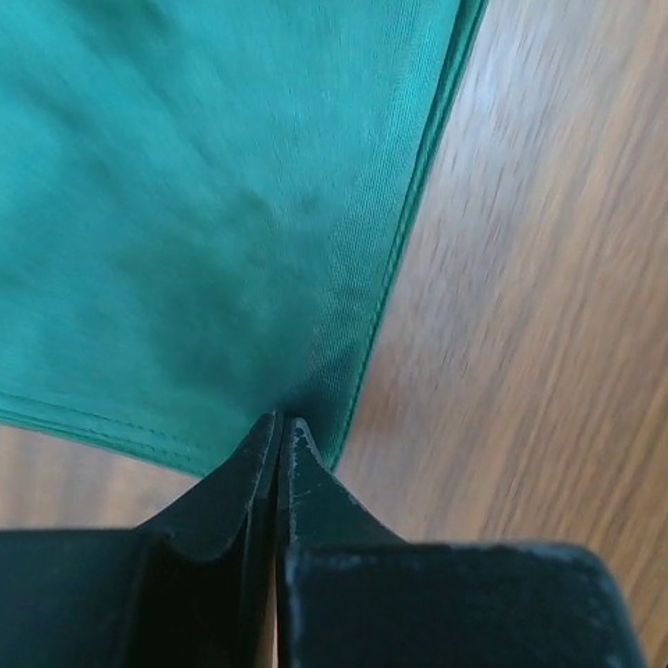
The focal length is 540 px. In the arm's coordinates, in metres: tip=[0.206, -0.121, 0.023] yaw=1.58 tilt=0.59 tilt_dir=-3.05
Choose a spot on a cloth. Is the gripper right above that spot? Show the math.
Cloth: at (135, 208)
Going straight down, the gripper lands at: (286, 415)
Gap right in the picture ~ -0.038 m
Gap up in the picture ~ 0.057 m
Picture right, in the arm's axes = (cos(yaw), sin(yaw)) = (cos(1.58), sin(1.58)) = (-0.009, 1.000)
Picture up, in the arm's axes = (-sin(yaw), cos(yaw)) = (-1.000, -0.009)
Move = gap right * picture right + gap up * picture up = -0.038 * (-0.009, 1.000) + 0.057 * (-1.000, -0.009) = (-0.057, -0.039) m
Goal = tip + move = (0.206, -0.121) + (-0.057, -0.039) = (0.149, -0.160) m
Distance to move = sqrt((-0.057)**2 + (-0.039)**2) = 0.069 m
Lined up (within 0.02 m)? 0.069 >= 0.02, so no
